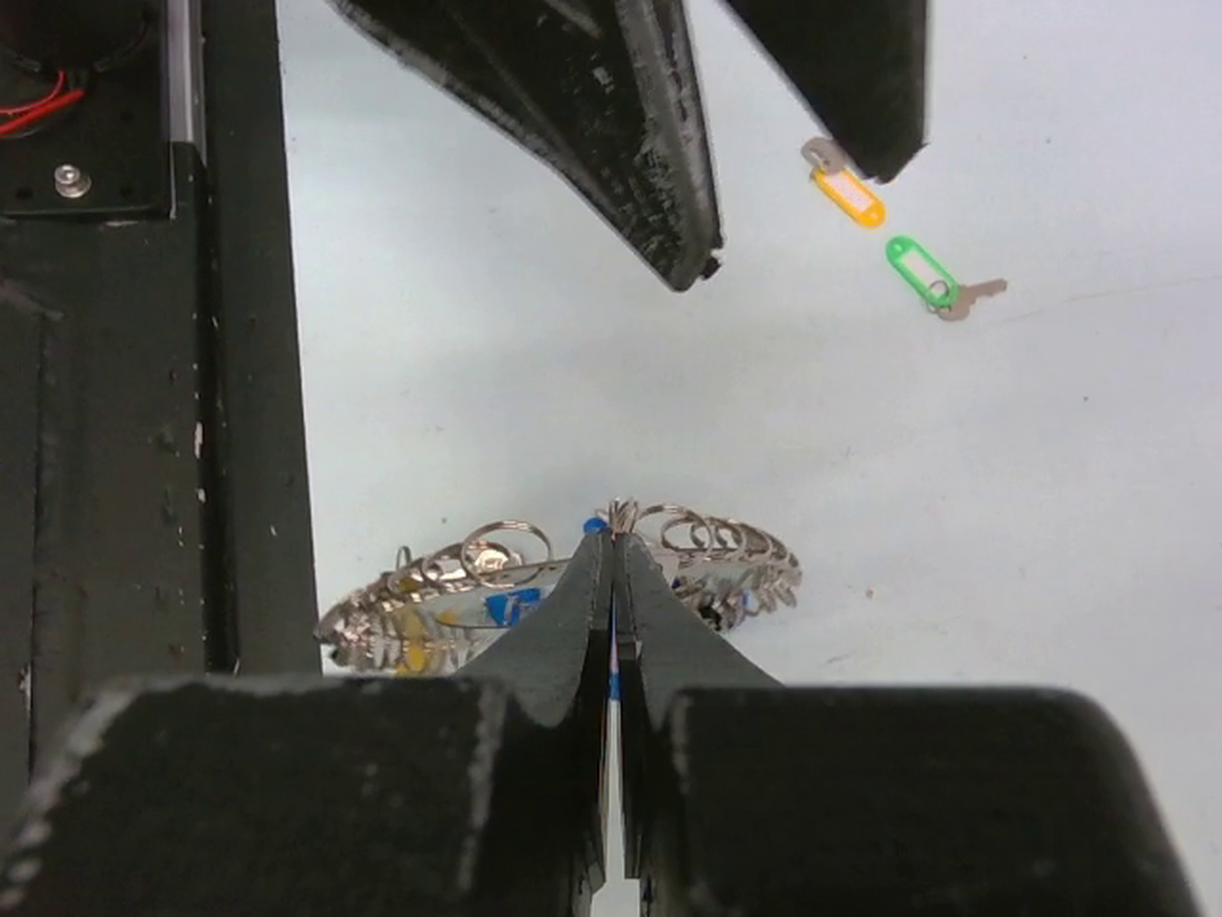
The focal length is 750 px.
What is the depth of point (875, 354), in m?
0.397
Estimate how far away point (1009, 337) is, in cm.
41.8
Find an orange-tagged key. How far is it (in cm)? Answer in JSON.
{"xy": [846, 190], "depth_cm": 42.4}
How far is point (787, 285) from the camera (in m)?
0.399
